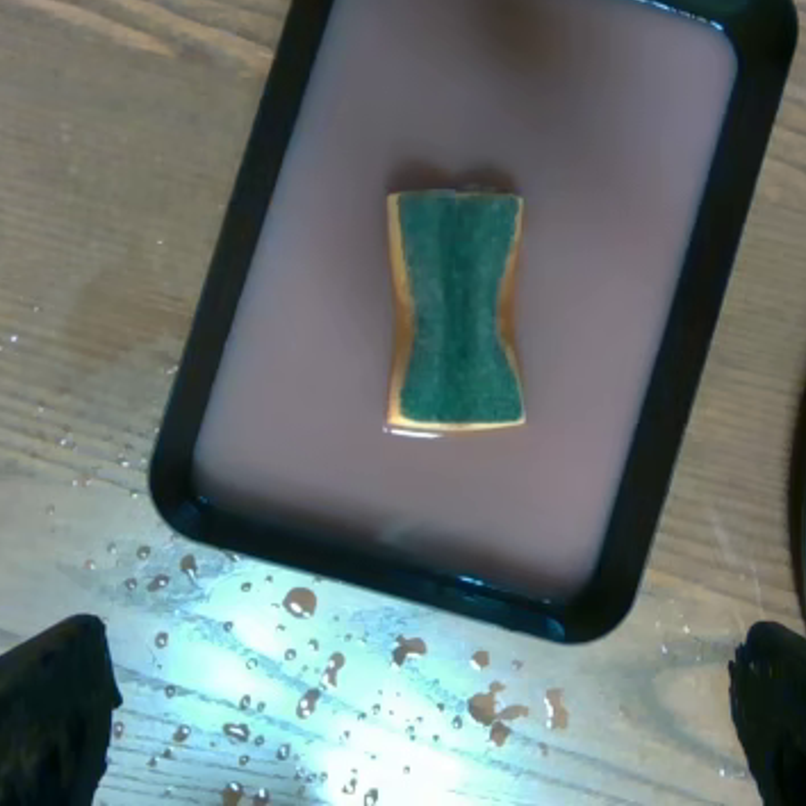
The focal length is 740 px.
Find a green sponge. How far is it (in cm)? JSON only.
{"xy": [456, 395], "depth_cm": 28.5}
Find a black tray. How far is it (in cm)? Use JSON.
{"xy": [770, 30], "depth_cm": 31.1}
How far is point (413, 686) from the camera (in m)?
0.314
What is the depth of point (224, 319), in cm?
30.2
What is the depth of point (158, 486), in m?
0.298
